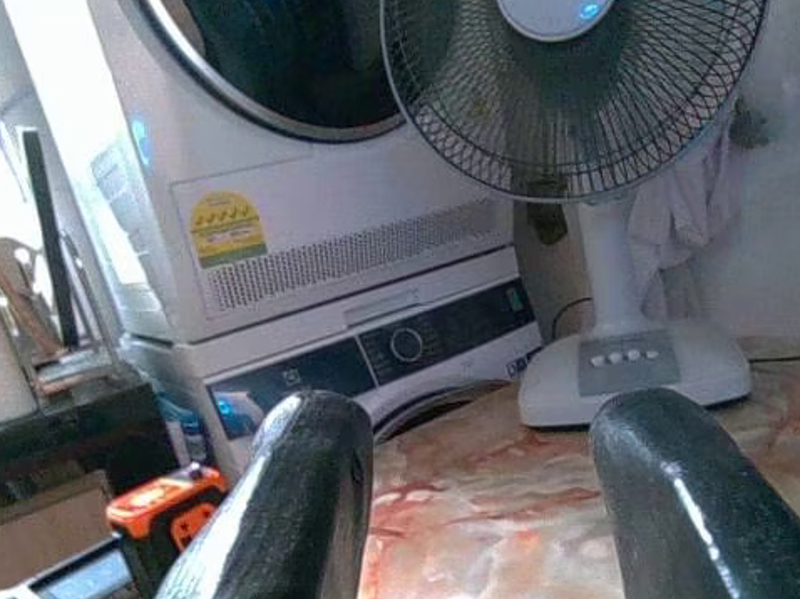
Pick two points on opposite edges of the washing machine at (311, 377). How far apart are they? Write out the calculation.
Real size ~ 60.3 cm
Edges: (164, 412), (536, 325)
Size in pixels = sqrt((536 - 164)**2 + (412 - 325)**2) = 382 px
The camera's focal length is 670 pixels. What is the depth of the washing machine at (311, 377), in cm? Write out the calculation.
Distance = focal length * real size / size in pixels = 670 * 60.3 / 382 = 105.8 cm
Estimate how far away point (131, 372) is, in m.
0.991
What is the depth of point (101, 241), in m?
1.188
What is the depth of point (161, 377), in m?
1.059
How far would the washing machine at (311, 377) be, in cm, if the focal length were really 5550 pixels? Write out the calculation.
Distance = focal length * real size / size in pixels = 5550 * 60.3 / 382 = 876.1 cm
